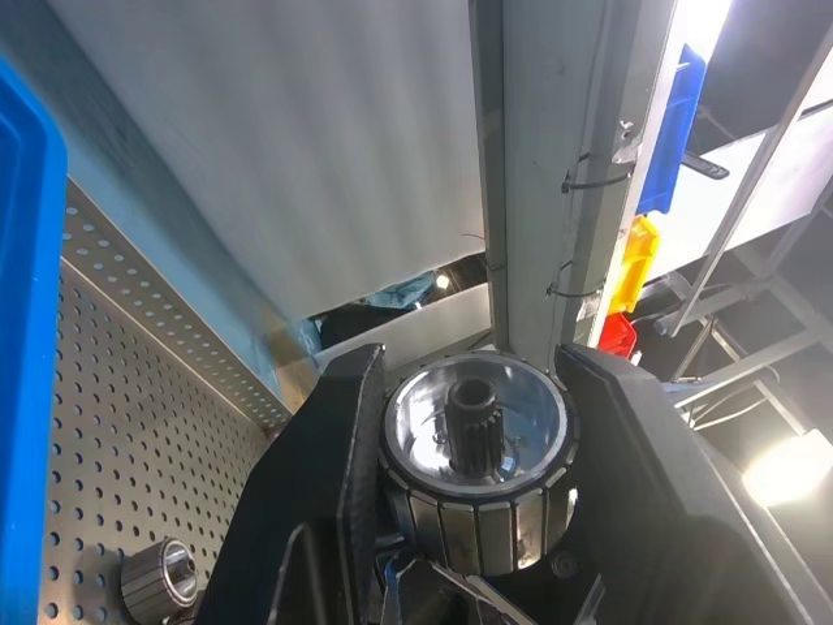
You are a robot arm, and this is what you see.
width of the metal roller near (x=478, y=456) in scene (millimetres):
28
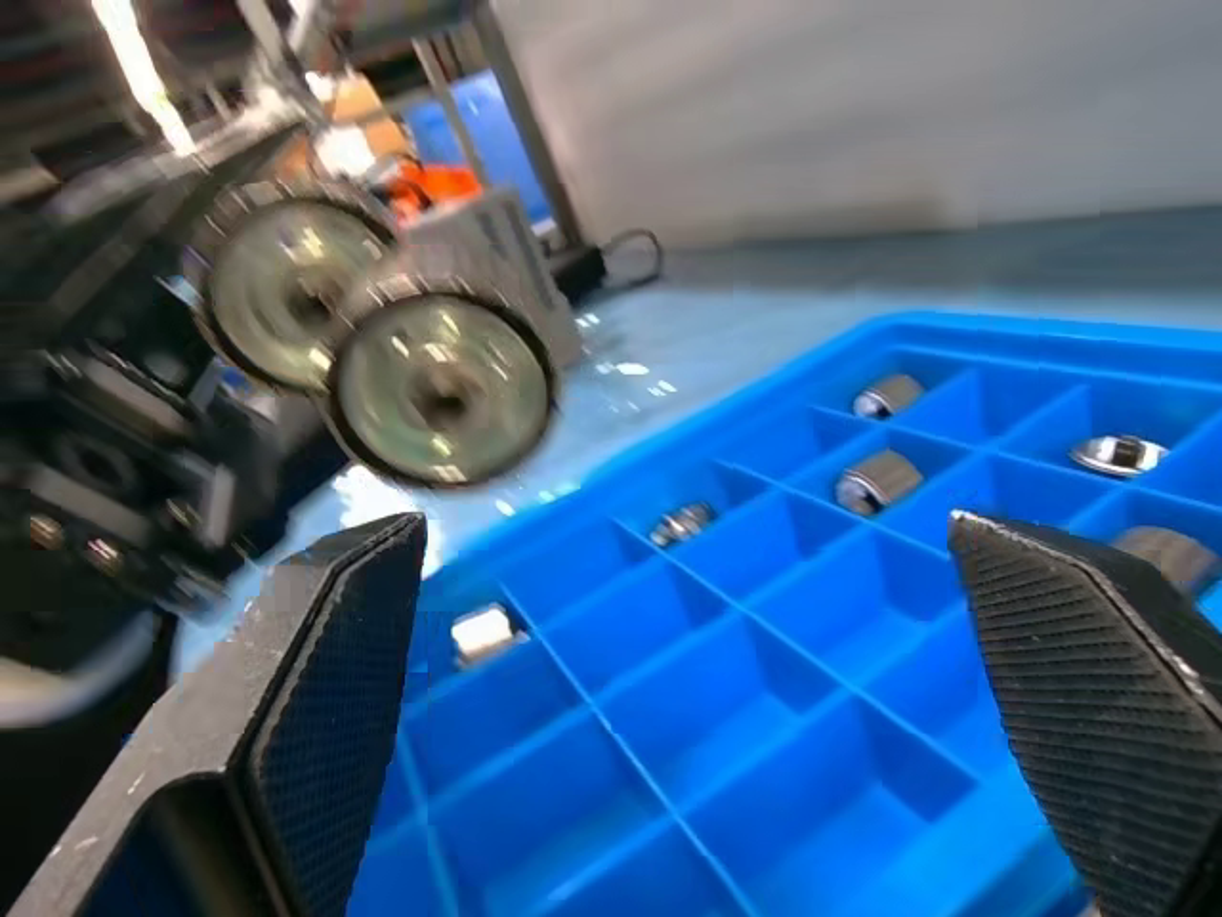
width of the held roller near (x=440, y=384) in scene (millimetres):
33
